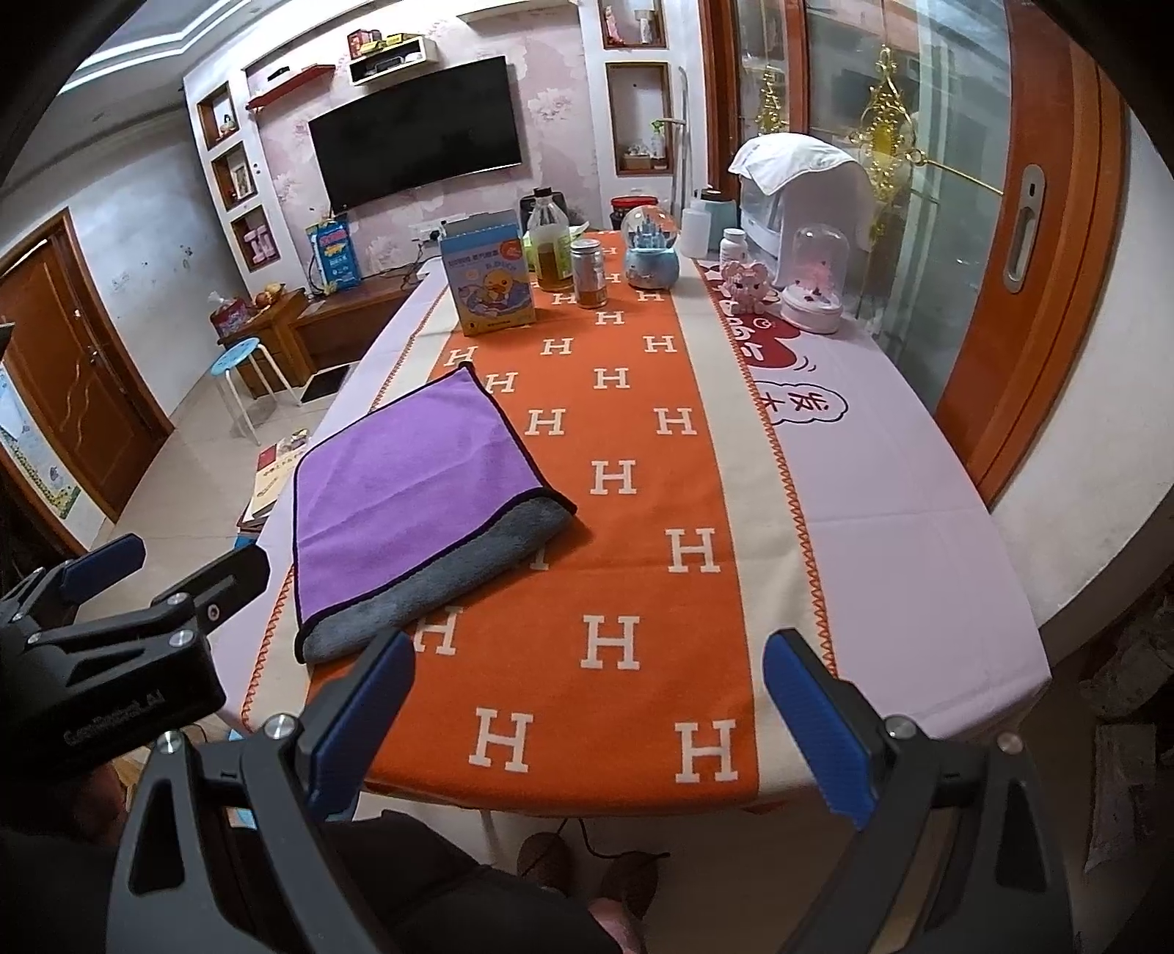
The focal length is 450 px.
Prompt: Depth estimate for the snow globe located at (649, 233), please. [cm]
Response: 68.0

